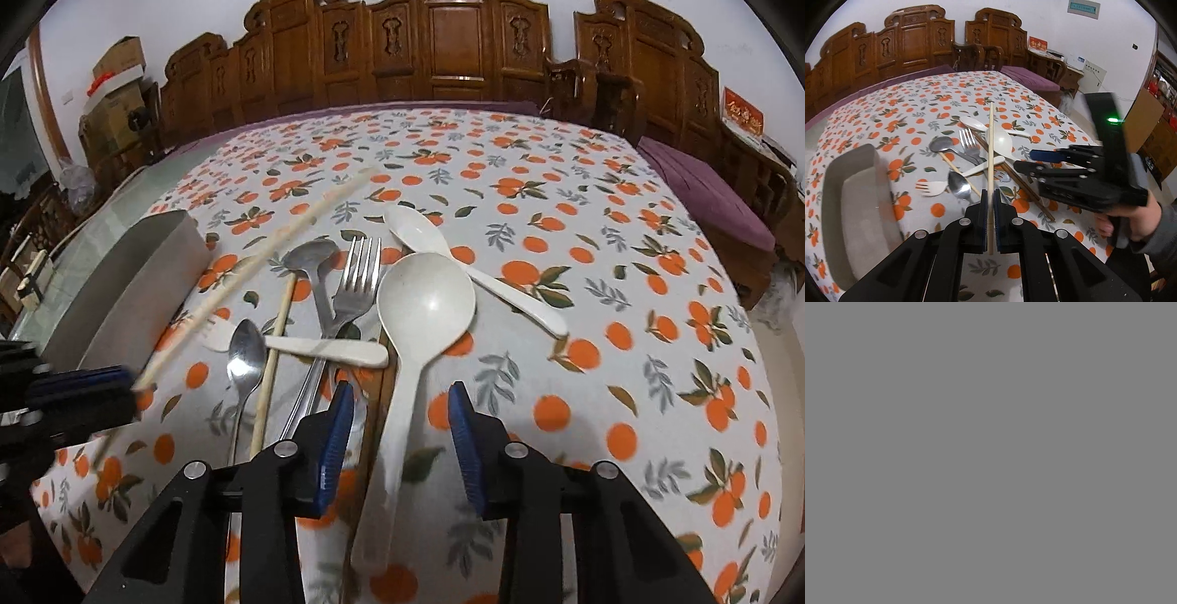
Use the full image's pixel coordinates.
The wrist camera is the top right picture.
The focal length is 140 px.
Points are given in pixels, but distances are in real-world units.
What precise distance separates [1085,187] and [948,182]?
17.0 centimetres

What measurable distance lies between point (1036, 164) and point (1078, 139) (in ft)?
0.863

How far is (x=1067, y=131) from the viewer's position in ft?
1.190

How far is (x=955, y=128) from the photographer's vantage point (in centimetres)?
29.8

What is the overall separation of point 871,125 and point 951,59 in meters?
1.054

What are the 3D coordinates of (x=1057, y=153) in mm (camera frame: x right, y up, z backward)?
(98, 7, -194)

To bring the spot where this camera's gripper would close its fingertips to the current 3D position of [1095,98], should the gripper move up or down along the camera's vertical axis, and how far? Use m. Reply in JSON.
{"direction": "up", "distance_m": 0.081}

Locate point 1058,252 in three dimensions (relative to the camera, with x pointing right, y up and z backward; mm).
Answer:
(34, -47, -54)

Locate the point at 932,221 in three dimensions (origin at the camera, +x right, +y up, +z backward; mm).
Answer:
(-79, -85, -167)

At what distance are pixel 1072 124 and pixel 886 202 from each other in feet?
1.651

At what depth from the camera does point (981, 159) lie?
250mm

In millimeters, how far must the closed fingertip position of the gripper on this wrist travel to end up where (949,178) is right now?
90

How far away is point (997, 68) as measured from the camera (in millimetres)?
727

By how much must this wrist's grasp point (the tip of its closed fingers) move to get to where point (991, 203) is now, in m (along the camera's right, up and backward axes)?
(0.001, -0.005, 0.012)

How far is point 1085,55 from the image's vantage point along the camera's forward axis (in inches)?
42.38

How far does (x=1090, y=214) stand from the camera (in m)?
0.199

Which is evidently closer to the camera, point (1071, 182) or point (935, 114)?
point (1071, 182)

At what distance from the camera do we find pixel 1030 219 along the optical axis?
18.9cm

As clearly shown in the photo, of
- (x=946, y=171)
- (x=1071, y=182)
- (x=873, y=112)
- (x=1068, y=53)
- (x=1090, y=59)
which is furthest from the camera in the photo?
(x=1068, y=53)

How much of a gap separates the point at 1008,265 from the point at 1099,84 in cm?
184.7

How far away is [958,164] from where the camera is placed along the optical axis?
0.237 m

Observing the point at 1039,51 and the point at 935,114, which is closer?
the point at 935,114

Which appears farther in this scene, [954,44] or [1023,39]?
[1023,39]

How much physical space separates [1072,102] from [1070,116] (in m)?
0.197

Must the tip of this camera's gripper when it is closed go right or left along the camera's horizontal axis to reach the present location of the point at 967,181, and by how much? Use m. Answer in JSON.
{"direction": "left", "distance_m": 0.035}

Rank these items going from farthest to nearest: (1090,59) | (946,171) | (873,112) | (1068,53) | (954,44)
(1068,53) > (1090,59) > (954,44) > (873,112) > (946,171)

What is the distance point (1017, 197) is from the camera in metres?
0.211
